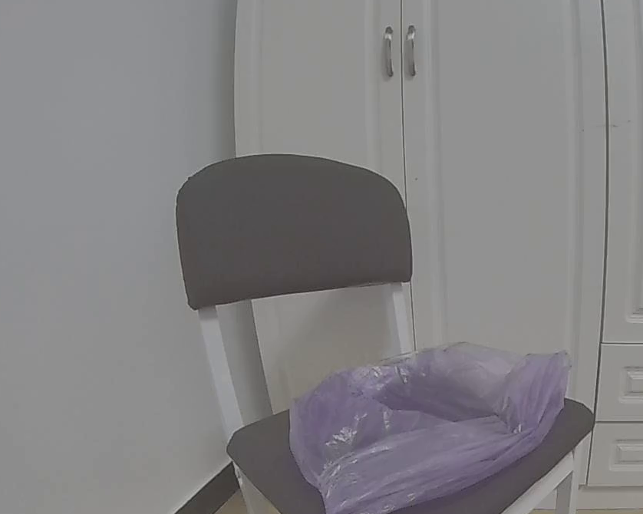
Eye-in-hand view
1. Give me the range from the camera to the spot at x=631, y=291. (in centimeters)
about 62.5 cm
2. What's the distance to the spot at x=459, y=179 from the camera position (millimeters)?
about 775 mm
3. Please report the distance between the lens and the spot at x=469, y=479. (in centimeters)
about 26.7 cm
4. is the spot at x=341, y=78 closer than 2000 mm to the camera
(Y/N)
Y
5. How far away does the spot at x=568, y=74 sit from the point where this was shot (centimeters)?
about 67.4 cm
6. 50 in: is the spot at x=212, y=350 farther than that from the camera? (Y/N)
N
